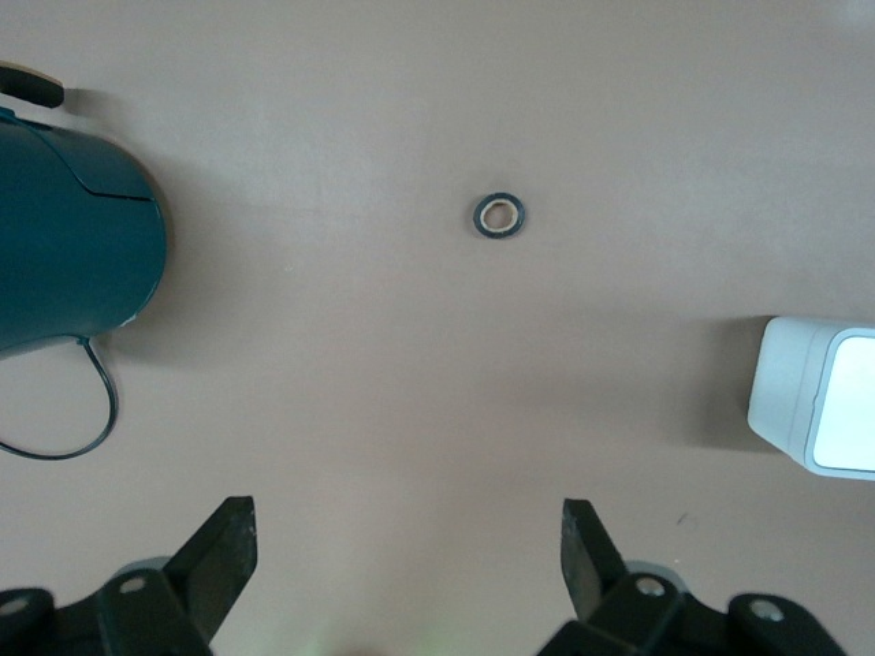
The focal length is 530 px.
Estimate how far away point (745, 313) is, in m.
0.608
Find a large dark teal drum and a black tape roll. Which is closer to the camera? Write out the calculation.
Large dark teal drum: pixel (69, 233), depth ~ 45.2 cm
Black tape roll: pixel (501, 215), depth ~ 59.5 cm
Compare the depths: 45.2 < 59.5
Closer to the camera: large dark teal drum
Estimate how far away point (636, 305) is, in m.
0.609
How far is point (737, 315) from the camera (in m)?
0.608
